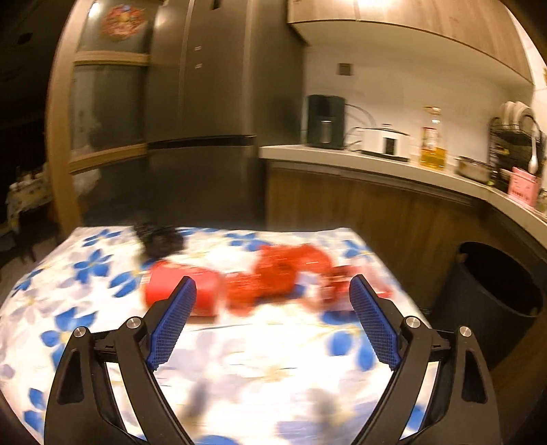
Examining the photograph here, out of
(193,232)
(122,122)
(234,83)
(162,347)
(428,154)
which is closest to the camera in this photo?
(162,347)

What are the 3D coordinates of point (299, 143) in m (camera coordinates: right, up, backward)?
(0.170, 0.500, -1.246)

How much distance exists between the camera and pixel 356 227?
0.804 m

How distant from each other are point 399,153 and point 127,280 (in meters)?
1.071

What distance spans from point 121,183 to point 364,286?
1.322 m

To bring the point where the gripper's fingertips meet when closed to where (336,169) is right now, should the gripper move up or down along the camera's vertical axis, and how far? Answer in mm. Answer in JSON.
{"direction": "up", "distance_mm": 242}

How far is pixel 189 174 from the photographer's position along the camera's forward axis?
3.003ft

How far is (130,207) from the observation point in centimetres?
109.7

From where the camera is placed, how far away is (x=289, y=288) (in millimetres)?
243

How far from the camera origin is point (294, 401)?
13.4 cm

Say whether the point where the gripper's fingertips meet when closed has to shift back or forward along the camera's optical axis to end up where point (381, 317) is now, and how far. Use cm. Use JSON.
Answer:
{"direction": "back", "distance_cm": 5.7}

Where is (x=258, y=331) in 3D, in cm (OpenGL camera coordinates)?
(-1.5, -11.5, -20.7)

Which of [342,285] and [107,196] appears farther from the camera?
[107,196]

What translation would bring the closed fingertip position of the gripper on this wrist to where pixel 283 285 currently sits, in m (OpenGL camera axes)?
(0.013, -0.036, -0.107)

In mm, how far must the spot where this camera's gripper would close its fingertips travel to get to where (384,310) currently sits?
73

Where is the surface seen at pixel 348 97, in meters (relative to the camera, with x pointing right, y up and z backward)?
(0.466, 0.771, -1.067)

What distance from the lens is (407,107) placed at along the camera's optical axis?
3.047 ft

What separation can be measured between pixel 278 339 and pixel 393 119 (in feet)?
4.278

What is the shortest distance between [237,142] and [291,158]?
220 millimetres

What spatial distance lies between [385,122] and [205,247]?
121.4 centimetres

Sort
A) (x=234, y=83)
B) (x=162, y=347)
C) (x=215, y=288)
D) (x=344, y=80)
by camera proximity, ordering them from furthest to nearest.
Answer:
(x=344, y=80) > (x=234, y=83) > (x=215, y=288) > (x=162, y=347)

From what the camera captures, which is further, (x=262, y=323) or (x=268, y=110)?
(x=268, y=110)

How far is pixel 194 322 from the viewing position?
0.211 metres

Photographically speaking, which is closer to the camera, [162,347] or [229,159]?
[162,347]

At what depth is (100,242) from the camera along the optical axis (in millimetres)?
351

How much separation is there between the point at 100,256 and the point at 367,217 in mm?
847

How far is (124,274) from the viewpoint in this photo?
272mm
